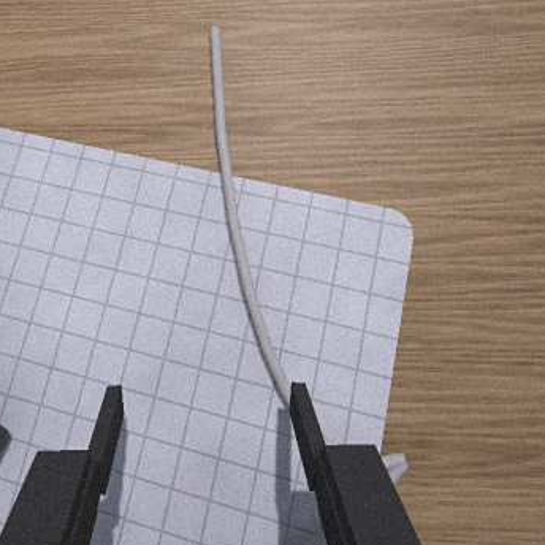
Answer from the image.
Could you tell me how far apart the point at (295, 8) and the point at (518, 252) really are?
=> 13.7 cm
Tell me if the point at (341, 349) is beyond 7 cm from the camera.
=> Yep
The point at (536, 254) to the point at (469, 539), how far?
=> 10.3 cm
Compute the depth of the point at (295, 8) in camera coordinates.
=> 17.3 cm
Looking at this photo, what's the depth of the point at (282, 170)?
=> 16.9 cm
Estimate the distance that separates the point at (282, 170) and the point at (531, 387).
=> 11.9 cm
